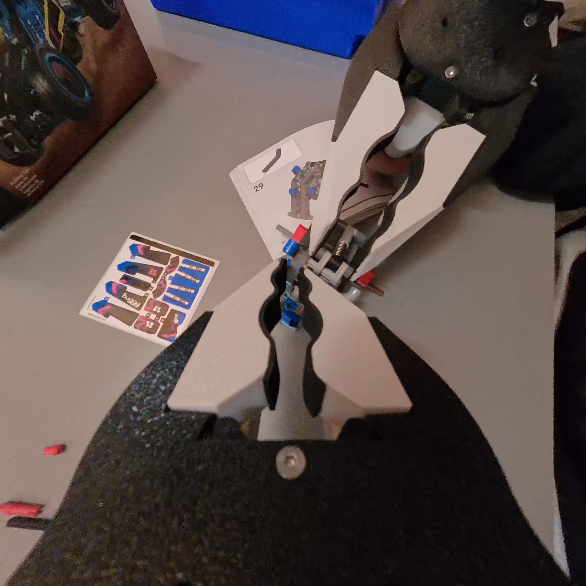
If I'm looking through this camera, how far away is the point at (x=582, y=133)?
7.4 in
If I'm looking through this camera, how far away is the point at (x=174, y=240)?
8.5 in
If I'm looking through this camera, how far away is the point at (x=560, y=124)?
7.6 in
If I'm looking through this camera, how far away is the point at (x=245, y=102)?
10.6 in
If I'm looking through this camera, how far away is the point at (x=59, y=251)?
8.3 in
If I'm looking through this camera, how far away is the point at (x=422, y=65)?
4.9 in
